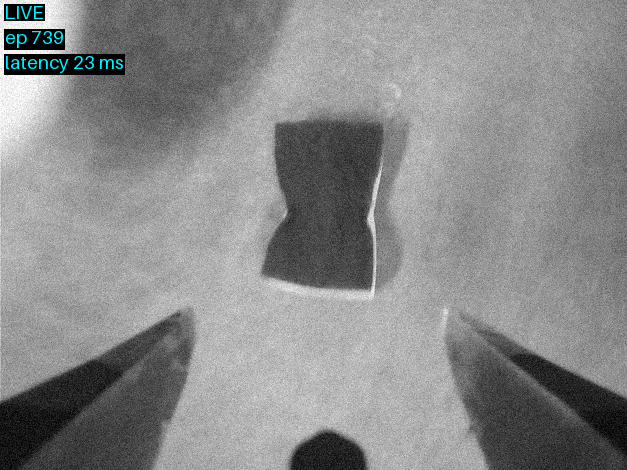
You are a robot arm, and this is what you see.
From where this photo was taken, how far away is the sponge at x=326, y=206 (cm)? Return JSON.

{"result_cm": 25.6}

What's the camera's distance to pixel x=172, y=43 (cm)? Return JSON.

{"result_cm": 33.7}

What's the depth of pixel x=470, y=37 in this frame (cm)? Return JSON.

{"result_cm": 28.4}

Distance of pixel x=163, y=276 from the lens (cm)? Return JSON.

{"result_cm": 31.6}

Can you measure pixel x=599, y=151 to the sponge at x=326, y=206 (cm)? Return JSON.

{"result_cm": 16.1}

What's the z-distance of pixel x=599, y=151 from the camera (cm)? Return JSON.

{"result_cm": 25.7}

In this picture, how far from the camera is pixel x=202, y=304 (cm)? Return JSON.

{"result_cm": 30.7}

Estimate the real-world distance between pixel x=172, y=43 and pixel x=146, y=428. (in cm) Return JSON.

{"result_cm": 31.1}

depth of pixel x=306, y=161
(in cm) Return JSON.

{"result_cm": 26.3}

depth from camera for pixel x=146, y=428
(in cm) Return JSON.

{"result_cm": 10.2}

